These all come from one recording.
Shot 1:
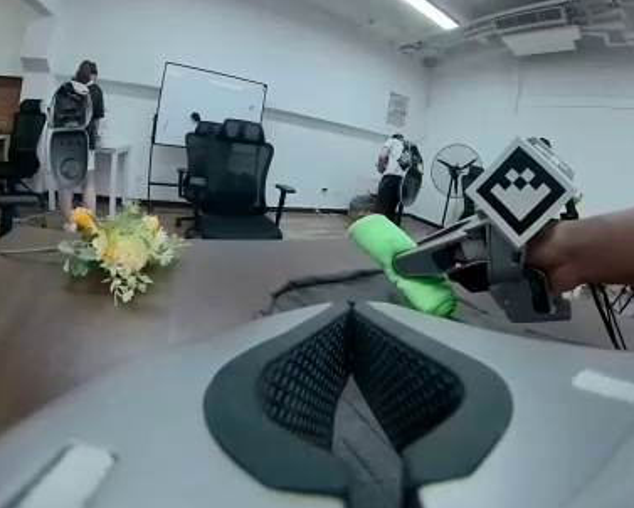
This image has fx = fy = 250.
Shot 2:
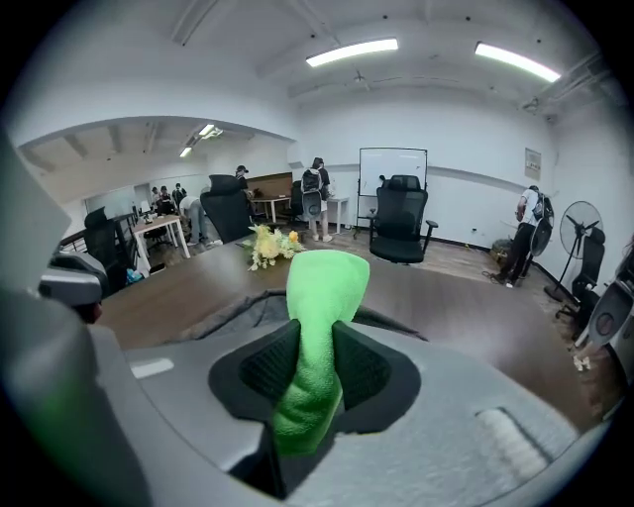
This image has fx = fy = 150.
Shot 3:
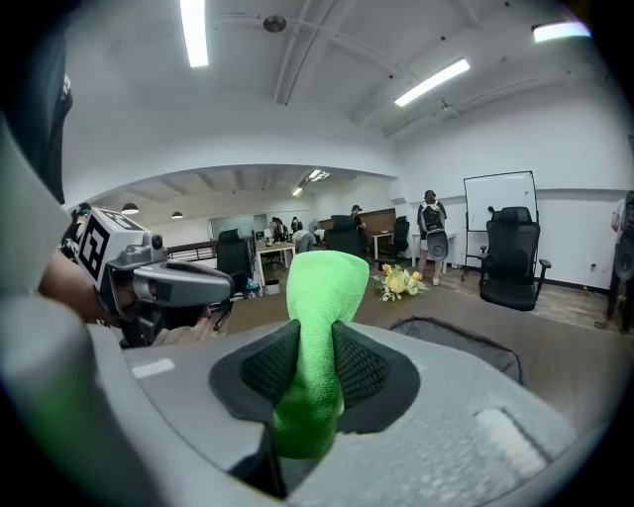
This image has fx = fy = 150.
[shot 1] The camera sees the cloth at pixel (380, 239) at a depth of twenty-nine centimetres.
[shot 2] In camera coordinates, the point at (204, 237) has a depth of three hundred centimetres.
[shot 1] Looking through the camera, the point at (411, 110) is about three hundred seventy-one centimetres away.
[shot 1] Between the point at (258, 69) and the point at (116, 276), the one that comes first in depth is the point at (116, 276).
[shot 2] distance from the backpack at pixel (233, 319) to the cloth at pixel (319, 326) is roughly eighteen centimetres
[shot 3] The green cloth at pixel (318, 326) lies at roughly nine centimetres from the camera.
